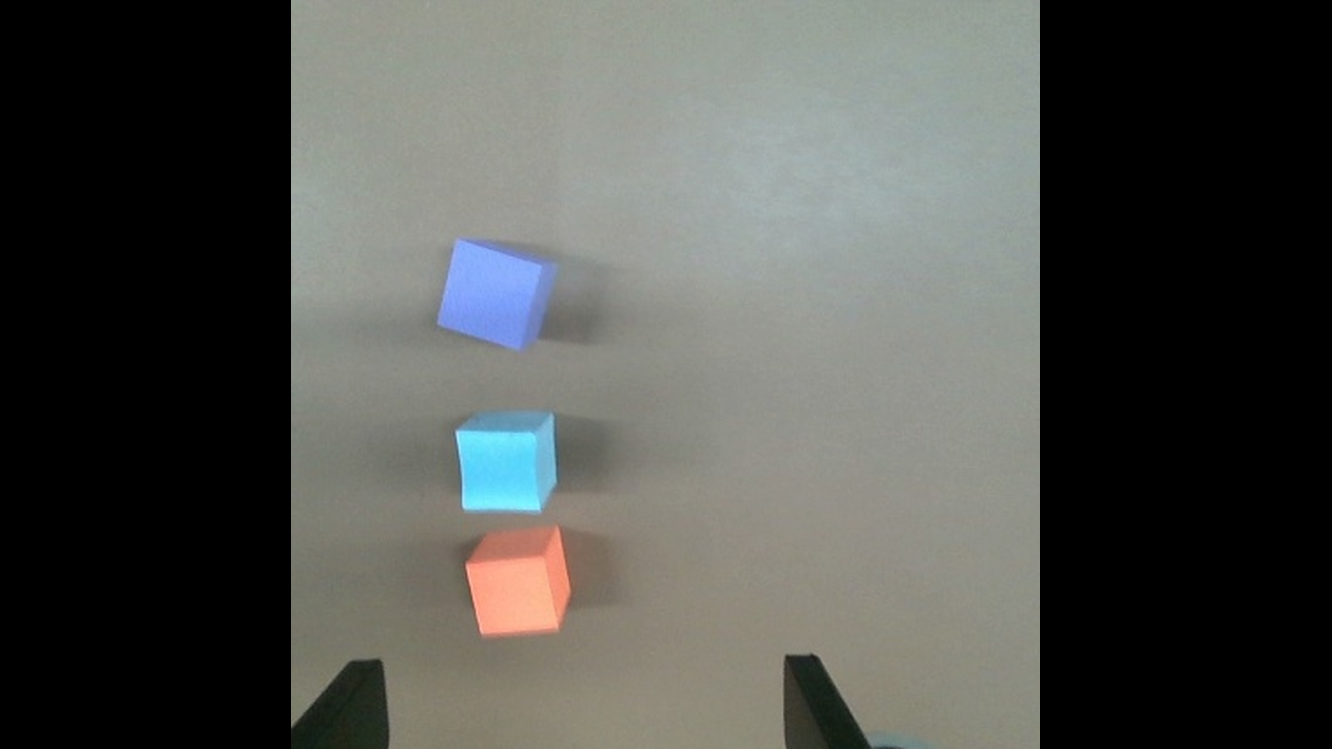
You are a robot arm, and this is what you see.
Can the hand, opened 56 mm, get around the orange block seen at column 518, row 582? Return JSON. {"answer": false}
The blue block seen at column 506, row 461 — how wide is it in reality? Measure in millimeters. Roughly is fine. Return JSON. {"answer_mm": 76}
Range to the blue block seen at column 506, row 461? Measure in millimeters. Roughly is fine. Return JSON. {"answer_mm": 497}
